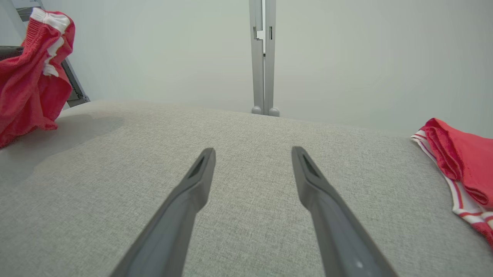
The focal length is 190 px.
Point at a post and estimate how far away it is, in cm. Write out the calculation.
Position in the image: (261, 58)
Edges: (251, 58), (274, 58)
Size in pixels = 274 − 251 = 23 px
True size ≈ 7.6 cm
Depth = focal length × true size / size in pixels = 190 × 7.6 / 23 = 62.8 cm
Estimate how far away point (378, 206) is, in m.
0.18
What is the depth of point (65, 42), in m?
0.28
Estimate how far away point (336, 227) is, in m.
0.06
